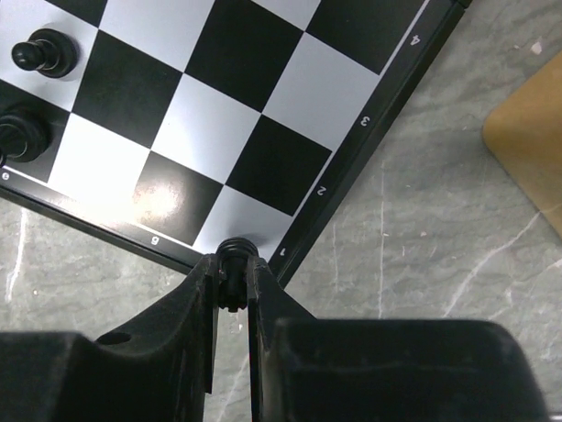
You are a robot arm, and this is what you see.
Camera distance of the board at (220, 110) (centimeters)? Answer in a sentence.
The board at (220, 110) lies at roughly 14.8cm from the camera.
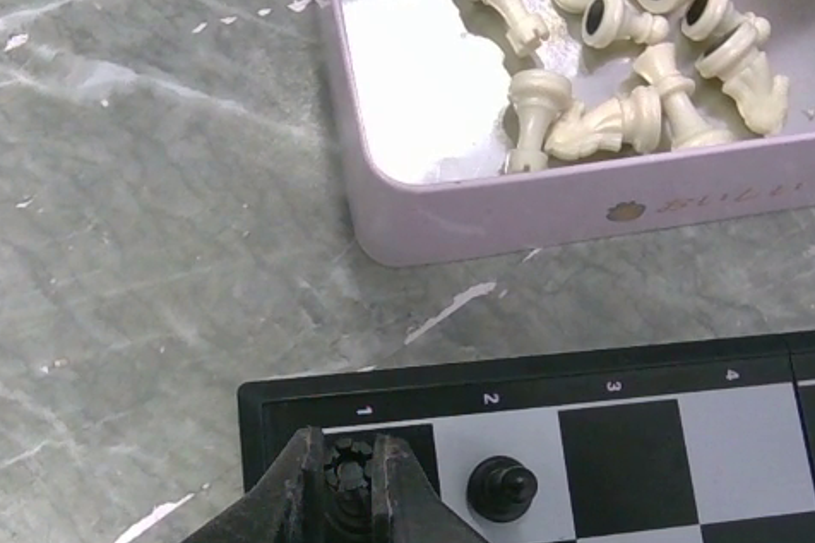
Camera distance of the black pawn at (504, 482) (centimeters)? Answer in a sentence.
The black pawn at (504, 482) lies at roughly 17.5cm from the camera.
